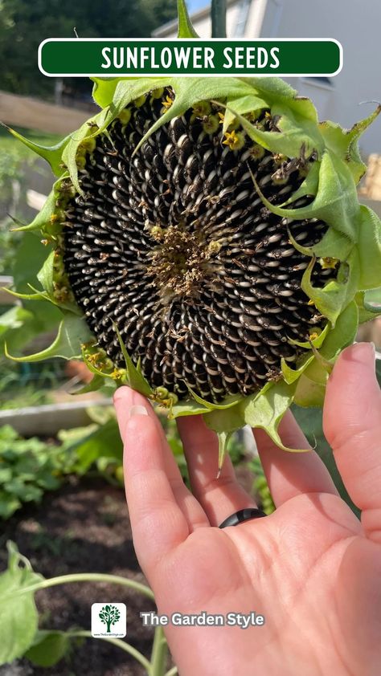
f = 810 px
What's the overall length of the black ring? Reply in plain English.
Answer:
I'd say 2.1 cm.
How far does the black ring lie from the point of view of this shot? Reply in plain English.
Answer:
37.1 cm or so.
